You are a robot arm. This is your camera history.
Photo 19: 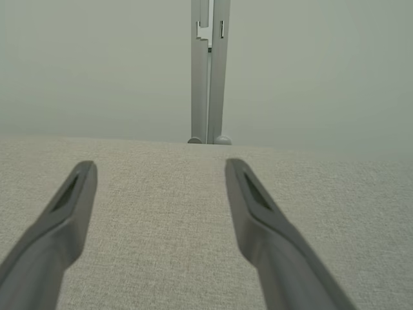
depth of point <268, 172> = 404 mm
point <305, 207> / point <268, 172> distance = 73 mm
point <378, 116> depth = 735 mm
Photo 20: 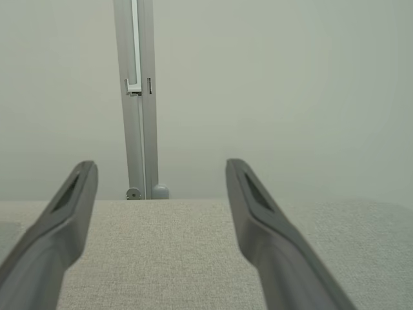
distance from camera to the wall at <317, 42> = 689 mm
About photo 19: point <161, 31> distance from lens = 671 mm
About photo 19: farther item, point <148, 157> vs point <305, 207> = point <148, 157>
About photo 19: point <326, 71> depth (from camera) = 699 mm
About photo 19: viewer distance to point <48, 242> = 71 mm
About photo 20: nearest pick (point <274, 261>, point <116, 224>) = point <274, 261>
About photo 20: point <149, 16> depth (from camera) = 639 mm
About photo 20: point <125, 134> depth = 718 mm
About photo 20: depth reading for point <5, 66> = 632 mm
